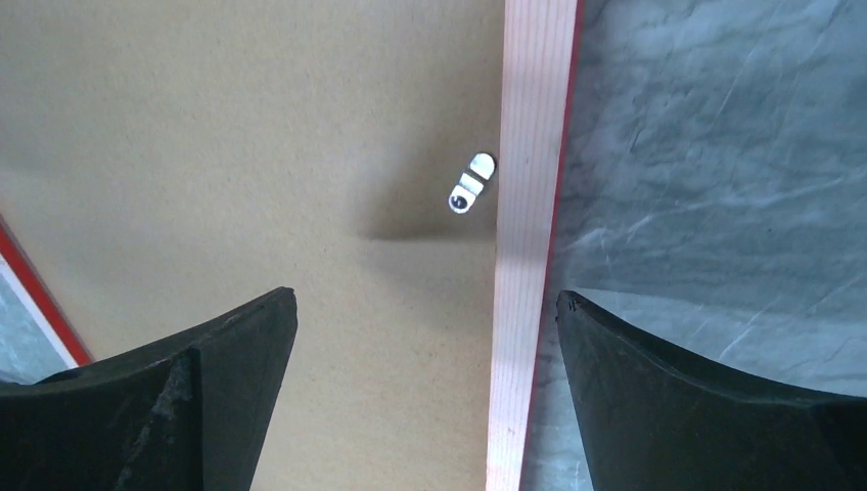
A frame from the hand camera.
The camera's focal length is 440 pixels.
State whether the metal clip at pixel (476, 176) appears left or right of the gripper.
=> right
Tell me whether the jaws would still fall short of the metal clip at pixel (476, 176) once pushed 1.6 centimeters along their axis.
=> yes
